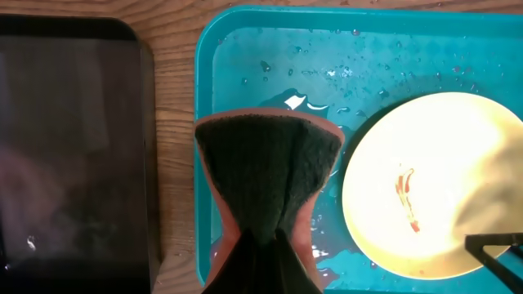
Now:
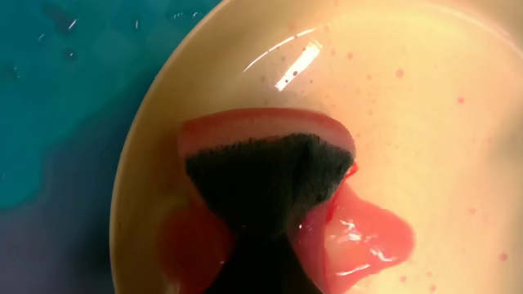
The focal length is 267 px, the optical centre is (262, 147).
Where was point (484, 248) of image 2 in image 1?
[401, 186]
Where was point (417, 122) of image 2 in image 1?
[385, 130]
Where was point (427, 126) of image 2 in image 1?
[389, 133]
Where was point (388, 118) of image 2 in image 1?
[374, 126]
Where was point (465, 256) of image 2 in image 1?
[392, 187]
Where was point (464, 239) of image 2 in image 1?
[394, 180]
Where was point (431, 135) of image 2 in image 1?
[389, 136]
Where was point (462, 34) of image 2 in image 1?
[412, 101]
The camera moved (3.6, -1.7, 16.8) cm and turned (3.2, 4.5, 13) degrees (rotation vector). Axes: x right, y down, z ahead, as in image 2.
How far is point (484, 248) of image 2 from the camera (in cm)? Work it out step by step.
Match in image 1: (401, 186)
Lens distortion: small
Without the rotation = (401, 186) rotated by (-3.2, -4.5, -13) degrees = (383, 170)
Disparity in x = 383 - 484 = -101 px
Pixels from centre = 383 - 262 = 121 px
Depth = (focal length * move right - pixels from centre * move ahead) / disparity = (267 * 3.6 - 121 * 16.8) / (-101) = (961.2 - 2032.8) / (-101) = -1071.6 / (-101) = 10.6 cm
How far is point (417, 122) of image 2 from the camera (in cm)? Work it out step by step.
Match in image 1: (385, 130)
Lens distortion: small
Without the rotation = (385, 130) rotated by (-3.2, -4.5, -13) degrees = (355, 121)
Disparity in x = 355 - 417 = -62 px
Pixels from centre = 355 - 262 = 93 px
Depth = (focal length * move right - pixels from centre * move ahead) / disparity = (267 * 3.6 - 93 * 16.8) / (-62) = (961.2 - 1562.4) / (-62) = -601.2 / (-62) = 9.7 cm
